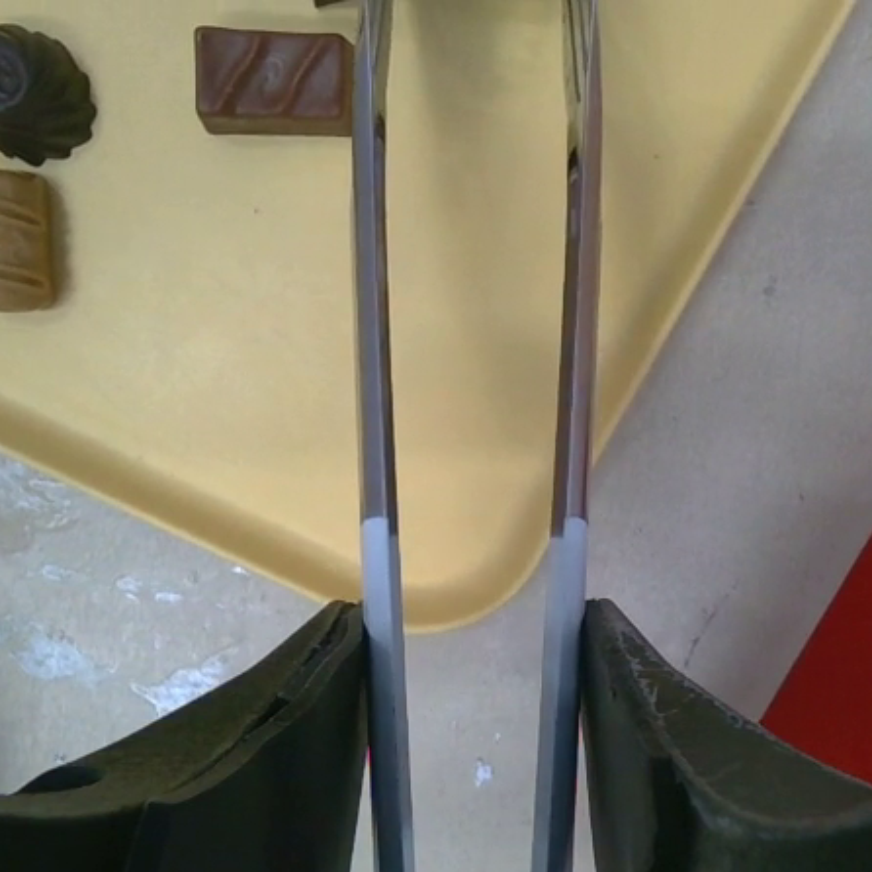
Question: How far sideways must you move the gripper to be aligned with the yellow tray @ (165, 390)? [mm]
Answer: left 82

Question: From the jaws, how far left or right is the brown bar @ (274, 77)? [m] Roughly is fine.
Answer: left 0.05

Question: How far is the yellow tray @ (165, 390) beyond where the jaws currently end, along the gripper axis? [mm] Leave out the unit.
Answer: 77

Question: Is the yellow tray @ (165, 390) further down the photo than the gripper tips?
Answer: no

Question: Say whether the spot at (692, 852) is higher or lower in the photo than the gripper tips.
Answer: lower

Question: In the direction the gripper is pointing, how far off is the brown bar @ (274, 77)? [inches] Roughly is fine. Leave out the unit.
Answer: 4

